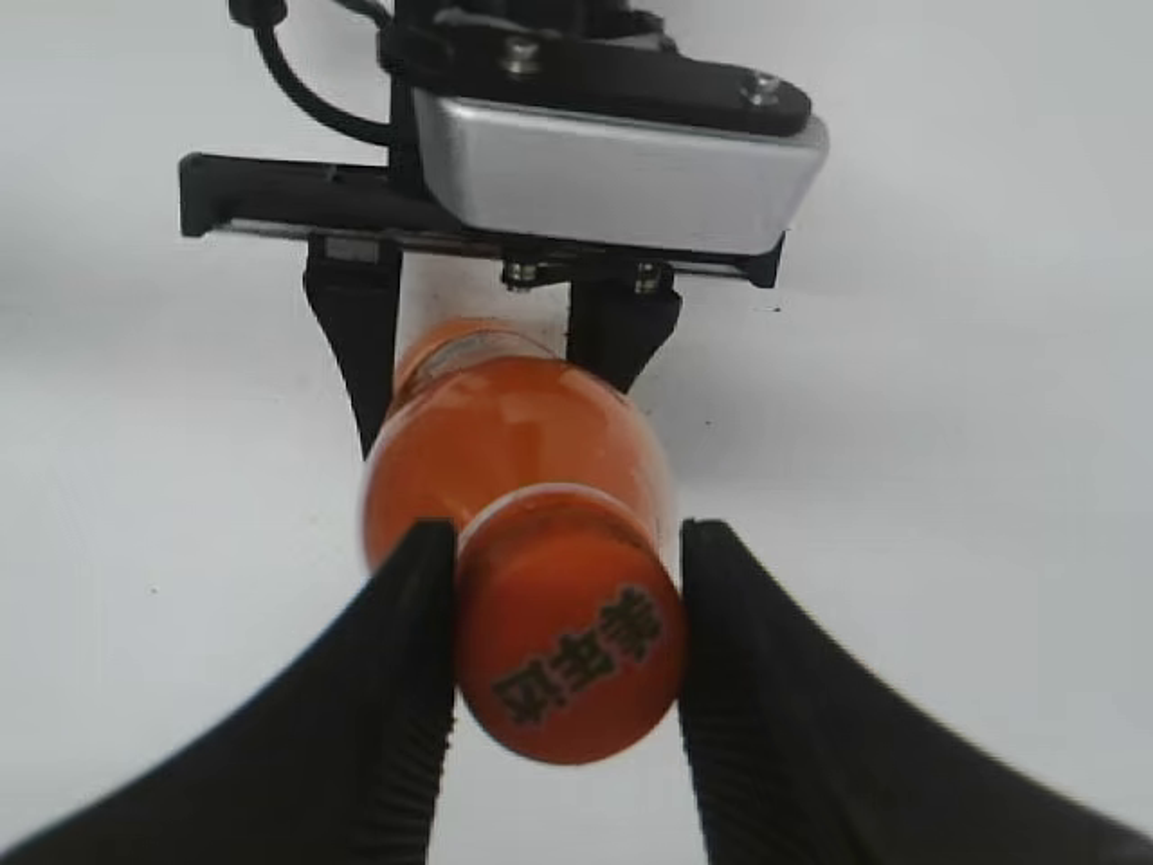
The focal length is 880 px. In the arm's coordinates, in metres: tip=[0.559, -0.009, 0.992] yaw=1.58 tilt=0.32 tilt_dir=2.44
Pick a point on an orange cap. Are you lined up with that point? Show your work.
Orange cap: pixel (571, 655)
Where the gripper would land: (572, 585)
Error right in the image: about -0.004 m
Error up in the image: about 0.000 m
Image right, in the arm's axes = (cos(yaw), sin(yaw)) = (cos(1.58), sin(1.58)) = (-0.009, 1.000)
Image up, in the arm's axes = (-sin(yaw), cos(yaw)) = (-1.000, -0.009)
Move = error right * image right + error up * image up = -0.004 * (-0.009, 1.000) + 0.000 * (-1.000, -0.009) = (0.000, -0.004) m
New position = tip + move = (0.559, -0.009) + (0.000, -0.004) = (0.559, -0.013) m
Length of the move = sqrt(0.000^2 + (-0.004)^2) = 0.004 m
Lined up (within 0.02 m)? 0.004 < 0.02, so yes
